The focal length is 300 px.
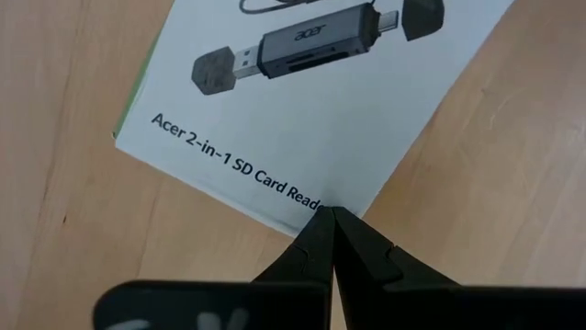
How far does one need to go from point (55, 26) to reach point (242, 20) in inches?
2.94

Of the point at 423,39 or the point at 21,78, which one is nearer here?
the point at 423,39

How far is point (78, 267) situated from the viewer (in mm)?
121

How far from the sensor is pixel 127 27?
0.107 metres

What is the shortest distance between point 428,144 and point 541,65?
1.78 inches

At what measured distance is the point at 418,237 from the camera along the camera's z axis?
0.363ft

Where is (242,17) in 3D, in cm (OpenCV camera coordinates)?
(-1.5, -4.3, 8.7)

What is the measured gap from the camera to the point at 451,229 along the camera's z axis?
110 mm

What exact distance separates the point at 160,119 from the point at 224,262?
60mm

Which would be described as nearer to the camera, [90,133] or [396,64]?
[396,64]

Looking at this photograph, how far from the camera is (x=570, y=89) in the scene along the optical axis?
10.0 cm

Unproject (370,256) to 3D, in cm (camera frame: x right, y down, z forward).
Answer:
(1.7, 2.1, 6.7)

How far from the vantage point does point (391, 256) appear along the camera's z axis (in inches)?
2.61

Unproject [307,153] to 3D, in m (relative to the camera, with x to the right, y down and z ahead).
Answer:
(0.004, -0.003, 0.093)

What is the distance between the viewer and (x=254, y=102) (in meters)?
0.090

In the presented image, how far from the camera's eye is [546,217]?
0.350 feet

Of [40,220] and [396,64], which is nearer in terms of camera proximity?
[396,64]

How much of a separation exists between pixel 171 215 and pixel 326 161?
6.5 cm

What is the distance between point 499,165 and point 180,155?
4.34 inches

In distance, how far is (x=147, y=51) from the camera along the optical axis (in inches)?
4.22

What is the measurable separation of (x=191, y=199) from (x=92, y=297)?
0.203 ft
